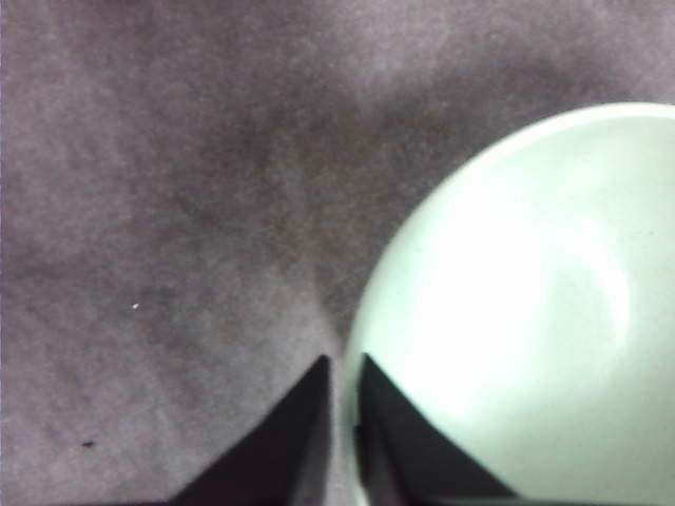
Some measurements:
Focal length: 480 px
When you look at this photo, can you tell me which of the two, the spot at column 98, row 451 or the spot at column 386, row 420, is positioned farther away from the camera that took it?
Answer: the spot at column 98, row 451
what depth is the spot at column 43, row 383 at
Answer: 5.9 inches
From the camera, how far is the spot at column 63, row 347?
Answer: 5.9 inches
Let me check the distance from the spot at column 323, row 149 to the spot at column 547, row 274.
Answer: 3.3 inches
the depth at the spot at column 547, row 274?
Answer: 6.1 inches
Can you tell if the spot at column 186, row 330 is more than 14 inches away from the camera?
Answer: no
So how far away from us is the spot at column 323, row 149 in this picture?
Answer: 6.1 inches
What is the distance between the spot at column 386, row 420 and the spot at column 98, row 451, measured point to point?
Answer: 4.5 inches
